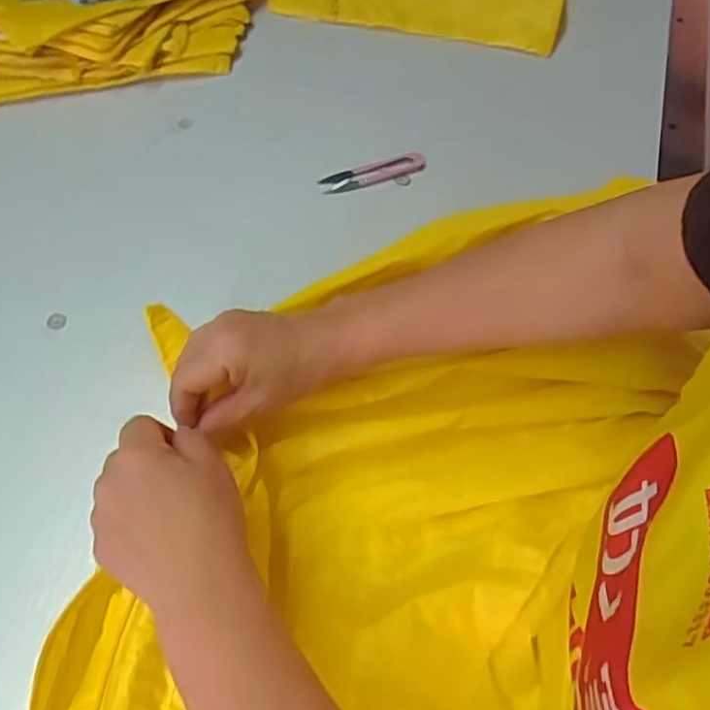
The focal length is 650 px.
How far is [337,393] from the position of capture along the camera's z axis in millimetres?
458

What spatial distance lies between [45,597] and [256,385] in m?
0.197

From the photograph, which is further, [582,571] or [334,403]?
[334,403]

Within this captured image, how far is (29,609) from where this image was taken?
16.76 inches

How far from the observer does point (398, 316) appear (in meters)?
0.402

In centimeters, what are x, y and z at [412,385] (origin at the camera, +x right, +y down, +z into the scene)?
(4.1, 2.1, 45.5)

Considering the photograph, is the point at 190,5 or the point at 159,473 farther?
the point at 190,5

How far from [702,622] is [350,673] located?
24.2 centimetres

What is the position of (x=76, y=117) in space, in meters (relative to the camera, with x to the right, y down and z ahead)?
(-0.265, -0.228, 0.623)

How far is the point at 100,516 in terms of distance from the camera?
1.109 ft

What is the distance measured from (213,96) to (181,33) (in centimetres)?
7.3

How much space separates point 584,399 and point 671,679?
280mm

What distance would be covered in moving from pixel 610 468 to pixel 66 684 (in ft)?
1.148

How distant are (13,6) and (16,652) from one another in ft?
1.889

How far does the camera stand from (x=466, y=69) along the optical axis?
2.363 ft

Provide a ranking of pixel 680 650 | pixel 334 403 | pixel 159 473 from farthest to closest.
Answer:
pixel 334 403
pixel 159 473
pixel 680 650

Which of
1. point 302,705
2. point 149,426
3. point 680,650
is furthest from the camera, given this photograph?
point 149,426

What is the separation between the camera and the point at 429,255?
49.2 centimetres

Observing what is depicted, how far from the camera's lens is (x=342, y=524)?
440mm

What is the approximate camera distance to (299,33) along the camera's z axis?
2.342 feet

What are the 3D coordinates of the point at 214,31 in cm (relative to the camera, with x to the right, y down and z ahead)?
(-14.8, -34.6, 68.9)

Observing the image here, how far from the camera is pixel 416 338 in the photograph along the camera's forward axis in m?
0.407

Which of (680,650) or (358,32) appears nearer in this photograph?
(680,650)
